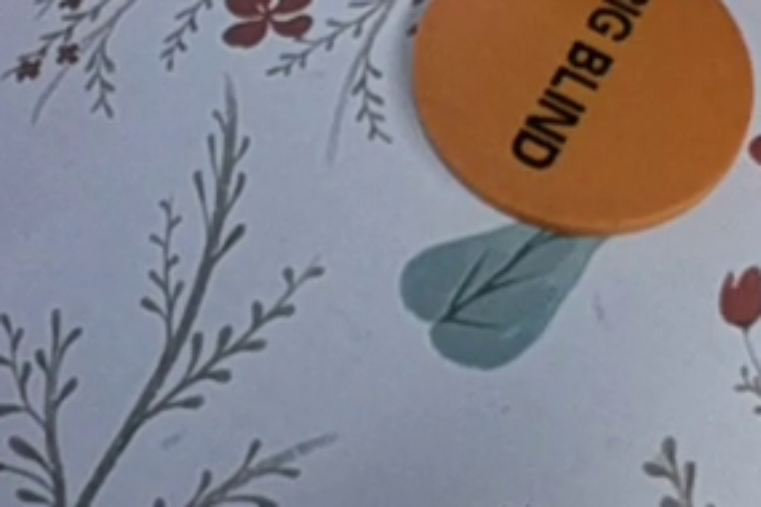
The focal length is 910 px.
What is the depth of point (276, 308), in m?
0.116
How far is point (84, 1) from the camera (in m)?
0.134
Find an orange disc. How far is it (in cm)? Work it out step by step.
Pixel: (583, 89)
Endpoints: (415, 78), (752, 107)
Apparent span = √((752 - 415)² + (107 - 78)²) = 338 px
Physical span ≈ 4.8 cm
Depth = focal length · physical span / apparent span = 910 · 4.8 / 338 = 12.9 cm
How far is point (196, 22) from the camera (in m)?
0.132
